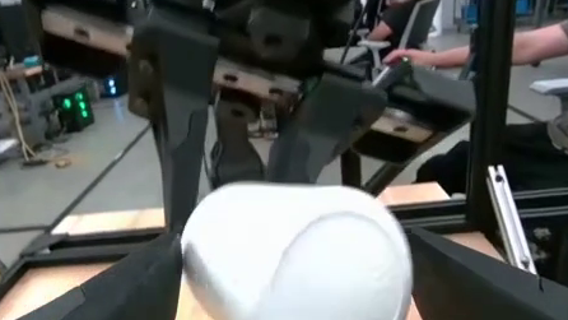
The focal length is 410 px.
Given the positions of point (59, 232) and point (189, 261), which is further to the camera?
point (59, 232)

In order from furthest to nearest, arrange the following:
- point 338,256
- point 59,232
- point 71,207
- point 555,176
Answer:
point 71,207, point 555,176, point 59,232, point 338,256

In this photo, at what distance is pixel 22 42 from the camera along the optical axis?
470.6 centimetres

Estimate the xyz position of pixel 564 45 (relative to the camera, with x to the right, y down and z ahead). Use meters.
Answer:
(0.885, -0.362, 1.376)

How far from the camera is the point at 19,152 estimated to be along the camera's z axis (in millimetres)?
4306

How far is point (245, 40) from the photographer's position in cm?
16.3

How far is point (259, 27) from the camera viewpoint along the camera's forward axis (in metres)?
0.16

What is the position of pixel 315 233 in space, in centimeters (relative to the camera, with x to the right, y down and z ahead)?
(0.6, 1.6, 8.9)

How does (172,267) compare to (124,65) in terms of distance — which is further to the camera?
(124,65)

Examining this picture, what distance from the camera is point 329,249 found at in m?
0.09

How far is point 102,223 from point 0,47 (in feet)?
16.22

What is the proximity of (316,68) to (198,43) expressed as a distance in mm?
53

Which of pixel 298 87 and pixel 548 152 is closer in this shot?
pixel 298 87

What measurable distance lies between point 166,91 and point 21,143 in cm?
505.3

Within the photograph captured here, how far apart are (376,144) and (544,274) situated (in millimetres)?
631

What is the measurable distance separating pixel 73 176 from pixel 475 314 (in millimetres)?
4014

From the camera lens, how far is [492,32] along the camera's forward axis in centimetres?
54.6

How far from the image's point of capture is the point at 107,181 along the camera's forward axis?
3.43 meters

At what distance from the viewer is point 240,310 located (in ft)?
0.29

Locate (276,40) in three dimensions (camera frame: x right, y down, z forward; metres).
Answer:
(-0.003, -0.047, 0.163)

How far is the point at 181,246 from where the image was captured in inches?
4.09

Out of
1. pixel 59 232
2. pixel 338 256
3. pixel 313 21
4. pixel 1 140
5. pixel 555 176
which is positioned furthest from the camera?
pixel 1 140

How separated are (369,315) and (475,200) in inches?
24.12
